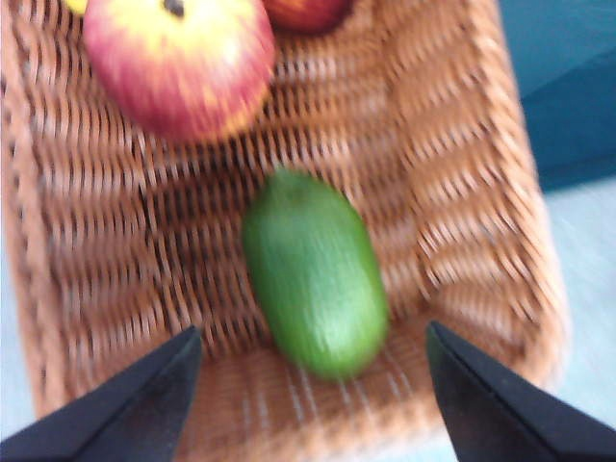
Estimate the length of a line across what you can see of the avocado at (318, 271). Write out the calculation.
Actual span ≈ 5.2 cm
Endpoints: (254, 292), (374, 253)
Span in pixels = √((374 − 254)² + (292 − 253)²) = 126 px
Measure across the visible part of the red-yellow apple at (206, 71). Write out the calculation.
Actual span ≈ 6.5 cm
Endpoints: (95, 71), (272, 71)
Span in pixels = 272 − 95 = 177 px
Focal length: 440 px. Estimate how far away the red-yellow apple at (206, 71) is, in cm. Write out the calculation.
Distance = focal length × actual span / span in pixels = 440 × 6.5 / 177 = 16.2 cm
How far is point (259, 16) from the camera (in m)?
0.163
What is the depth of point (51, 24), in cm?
17.4
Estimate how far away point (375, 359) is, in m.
0.196
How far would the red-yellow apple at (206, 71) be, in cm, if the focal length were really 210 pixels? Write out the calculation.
Distance = focal length × actual span / span in pixels = 210 × 6.5 / 177 = 7.7 cm
